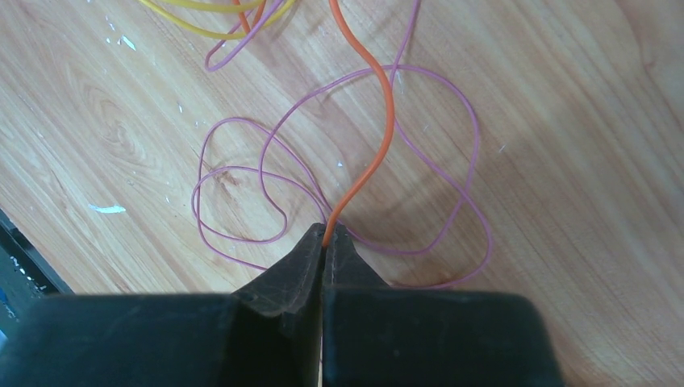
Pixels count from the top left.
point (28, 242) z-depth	0.282m
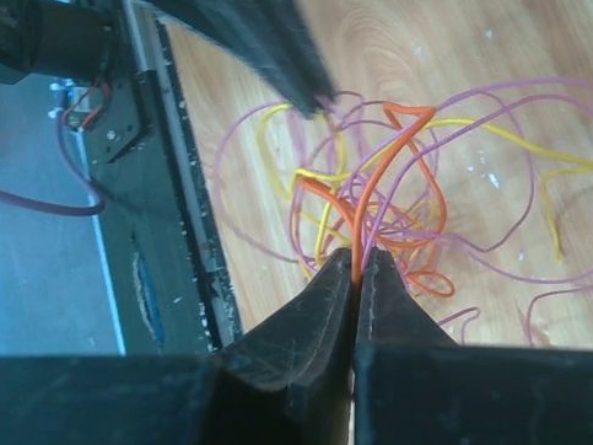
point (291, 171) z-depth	0.340m
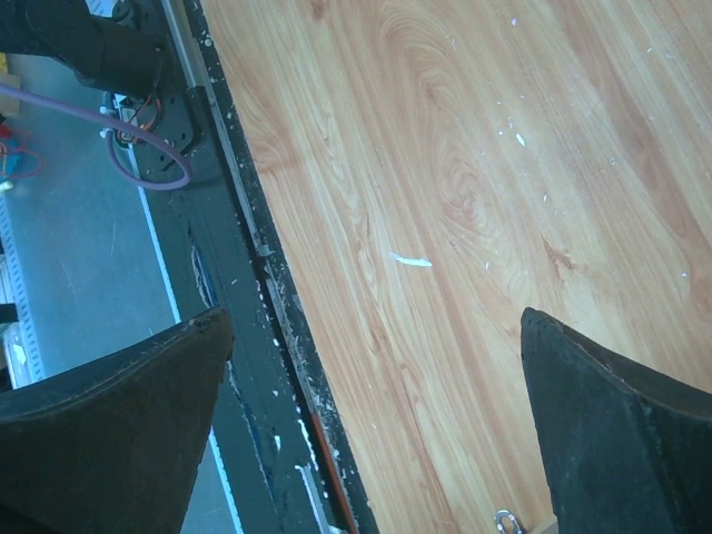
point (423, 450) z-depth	0.331m
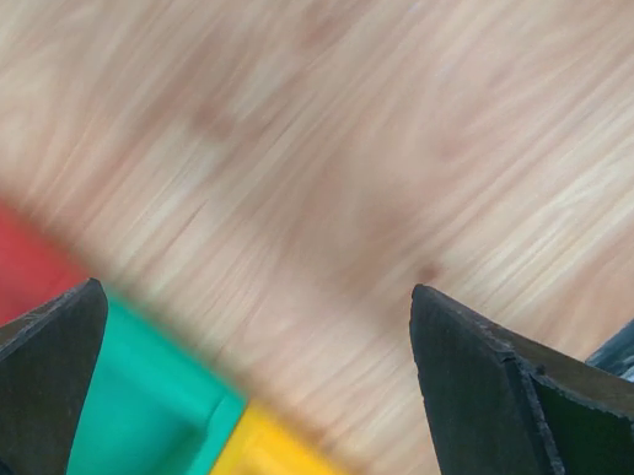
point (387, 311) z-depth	0.355m
